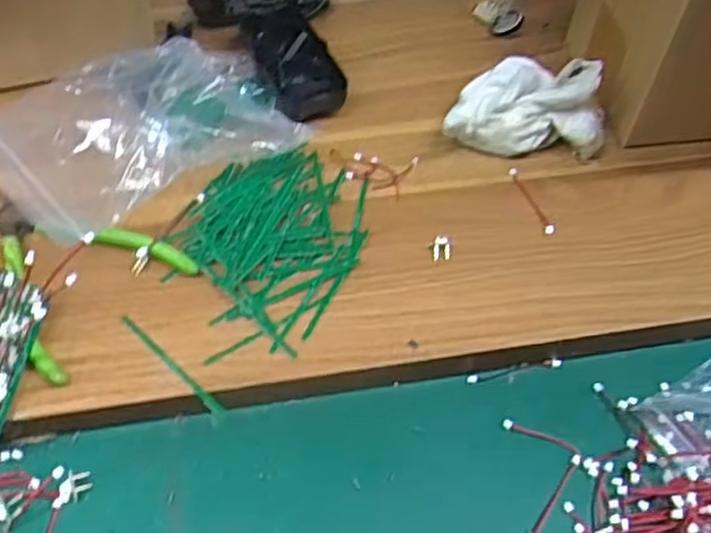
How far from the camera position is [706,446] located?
41.9cm

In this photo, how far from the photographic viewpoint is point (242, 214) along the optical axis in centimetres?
46.9

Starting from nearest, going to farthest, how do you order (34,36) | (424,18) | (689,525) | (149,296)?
(689,525) < (149,296) < (34,36) < (424,18)

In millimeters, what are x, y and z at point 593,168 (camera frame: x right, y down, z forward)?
(162, -67, 512)

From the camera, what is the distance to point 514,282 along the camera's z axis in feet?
1.510

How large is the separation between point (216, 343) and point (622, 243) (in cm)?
26.4

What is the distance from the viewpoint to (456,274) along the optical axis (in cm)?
46.0

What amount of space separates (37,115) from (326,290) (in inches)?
9.70

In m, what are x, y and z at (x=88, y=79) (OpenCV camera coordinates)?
(-0.188, -0.132, 0.519)

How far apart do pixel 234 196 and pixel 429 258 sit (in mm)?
131

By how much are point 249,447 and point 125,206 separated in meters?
0.160

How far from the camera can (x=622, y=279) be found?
468 mm

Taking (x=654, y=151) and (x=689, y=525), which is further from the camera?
(x=654, y=151)

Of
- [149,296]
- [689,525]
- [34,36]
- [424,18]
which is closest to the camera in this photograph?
[689,525]

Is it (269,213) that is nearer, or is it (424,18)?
(269,213)

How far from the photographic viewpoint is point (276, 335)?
42.7 centimetres

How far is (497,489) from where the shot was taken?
1.344ft

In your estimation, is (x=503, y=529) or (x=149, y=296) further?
(x=149, y=296)

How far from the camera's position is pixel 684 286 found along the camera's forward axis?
0.468m

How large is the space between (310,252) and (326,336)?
58 mm

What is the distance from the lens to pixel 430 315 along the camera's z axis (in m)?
0.440

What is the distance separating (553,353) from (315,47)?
0.281 m

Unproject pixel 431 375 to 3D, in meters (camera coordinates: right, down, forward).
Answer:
(0.044, 0.064, 0.436)
